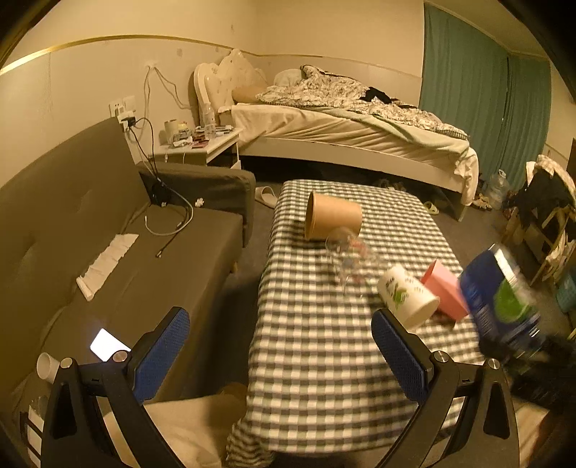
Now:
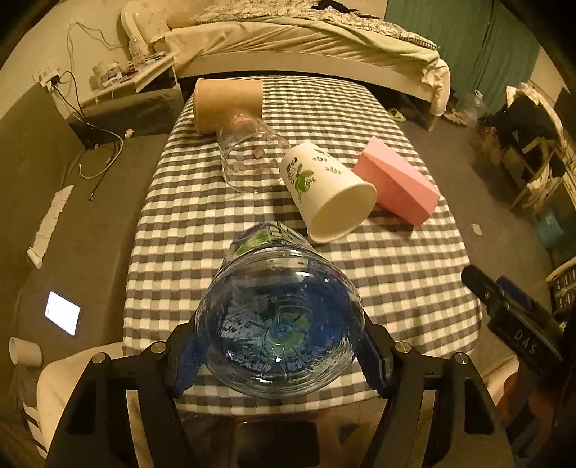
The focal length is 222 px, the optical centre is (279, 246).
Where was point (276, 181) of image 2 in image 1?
[370, 289]
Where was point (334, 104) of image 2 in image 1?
[399, 219]
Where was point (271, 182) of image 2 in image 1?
[366, 289]
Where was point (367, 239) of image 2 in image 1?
[428, 331]
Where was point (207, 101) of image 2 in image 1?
[323, 217]
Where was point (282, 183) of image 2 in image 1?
[375, 291]
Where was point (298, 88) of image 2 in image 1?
[370, 200]
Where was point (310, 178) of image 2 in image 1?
[404, 294]
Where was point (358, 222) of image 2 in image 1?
[424, 320]
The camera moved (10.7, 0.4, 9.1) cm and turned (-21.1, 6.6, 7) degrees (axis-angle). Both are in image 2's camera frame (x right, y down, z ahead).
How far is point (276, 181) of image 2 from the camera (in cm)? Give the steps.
In image 1: (370, 289)
Lens distortion: too large to triangulate
Depth ≈ 24.4 cm
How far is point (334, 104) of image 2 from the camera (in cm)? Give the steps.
In image 1: (399, 219)
Lens distortion: too large to triangulate
Depth ≈ 34.2 cm
